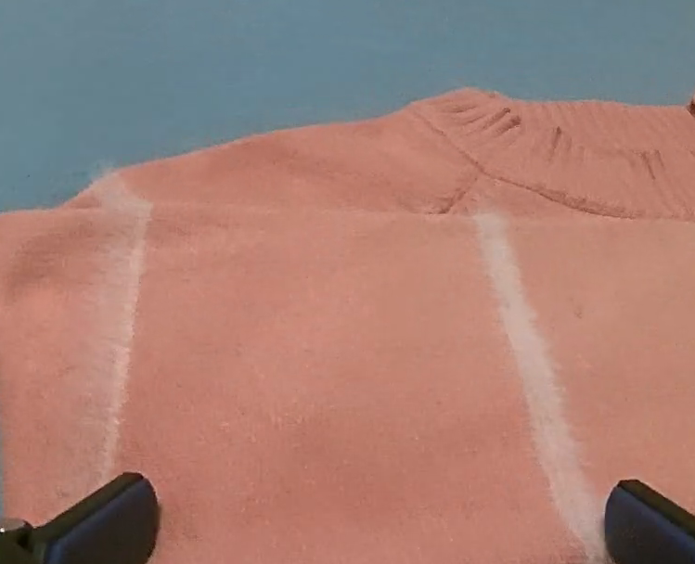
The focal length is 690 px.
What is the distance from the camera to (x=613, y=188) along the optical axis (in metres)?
0.263

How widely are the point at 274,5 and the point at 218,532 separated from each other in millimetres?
325

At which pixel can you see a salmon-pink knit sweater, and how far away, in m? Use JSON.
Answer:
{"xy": [316, 345], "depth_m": 0.178}

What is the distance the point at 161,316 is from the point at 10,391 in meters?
0.045

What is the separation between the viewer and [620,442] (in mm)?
167

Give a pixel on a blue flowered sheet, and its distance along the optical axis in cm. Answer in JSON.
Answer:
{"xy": [18, 86], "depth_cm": 29.1}

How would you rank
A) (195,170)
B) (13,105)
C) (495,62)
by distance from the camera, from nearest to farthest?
(195,170), (13,105), (495,62)

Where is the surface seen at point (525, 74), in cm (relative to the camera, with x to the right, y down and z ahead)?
(9.2, -11.0, 34.4)

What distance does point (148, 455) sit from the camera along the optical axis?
14.5 centimetres

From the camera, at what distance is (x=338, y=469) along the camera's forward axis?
15.0cm

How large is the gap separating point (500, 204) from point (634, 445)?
107 millimetres

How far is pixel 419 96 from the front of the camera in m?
0.309

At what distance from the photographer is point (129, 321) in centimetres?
17.5

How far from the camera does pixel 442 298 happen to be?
0.650ft

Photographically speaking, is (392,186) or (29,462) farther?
(392,186)

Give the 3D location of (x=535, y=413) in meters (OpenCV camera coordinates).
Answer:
(0.048, 0.033, 0.170)

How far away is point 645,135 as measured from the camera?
0.987 ft

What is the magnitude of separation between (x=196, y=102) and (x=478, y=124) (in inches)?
4.75

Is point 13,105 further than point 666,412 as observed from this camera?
Yes
